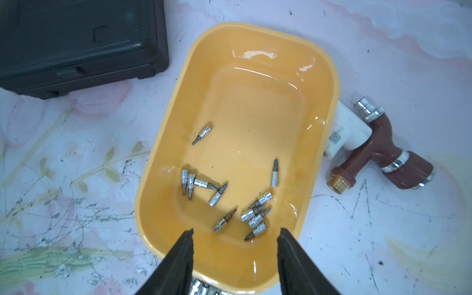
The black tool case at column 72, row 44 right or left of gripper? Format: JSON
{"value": "left"}

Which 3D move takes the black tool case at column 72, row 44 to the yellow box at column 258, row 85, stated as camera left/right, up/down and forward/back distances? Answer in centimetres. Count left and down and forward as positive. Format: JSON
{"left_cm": -23.1, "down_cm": 3.5, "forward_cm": 3.4}

